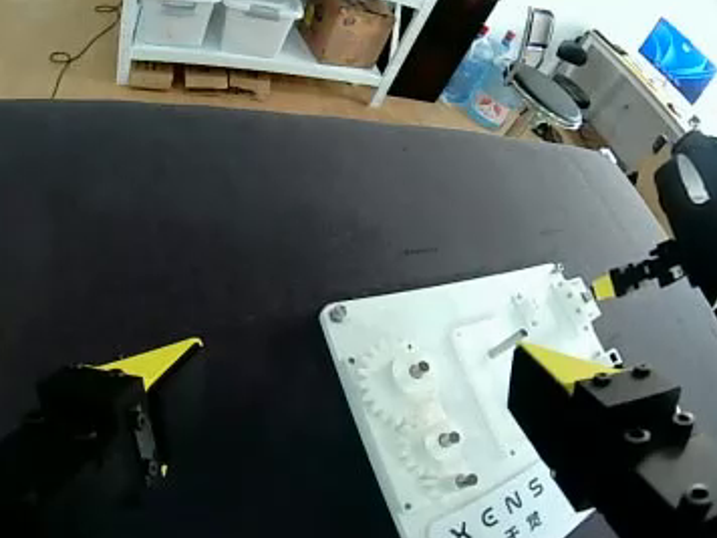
Estimate the camera's range to the spot at (230, 172). [cm] Roughly is fine. Answer in a sentence.
Answer: The image puts the spot at (230, 172) at a depth of 35 centimetres.
Give a pixel on the board, and its distance along the optical axis in cm.
Answer: (470, 395), 32 centimetres
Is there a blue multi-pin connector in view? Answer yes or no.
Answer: No
